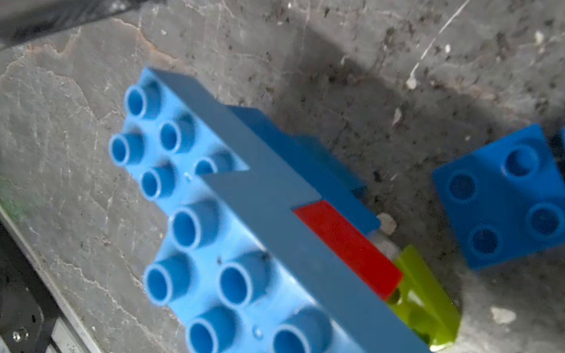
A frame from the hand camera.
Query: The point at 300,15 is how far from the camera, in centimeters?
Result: 15.2 cm
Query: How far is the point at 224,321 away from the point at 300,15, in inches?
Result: 4.6 in
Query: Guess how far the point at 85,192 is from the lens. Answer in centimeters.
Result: 25.1 cm
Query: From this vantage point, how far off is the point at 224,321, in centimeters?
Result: 8.1 cm
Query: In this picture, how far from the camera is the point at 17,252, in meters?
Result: 0.306 m
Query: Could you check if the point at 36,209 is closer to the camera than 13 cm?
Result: no
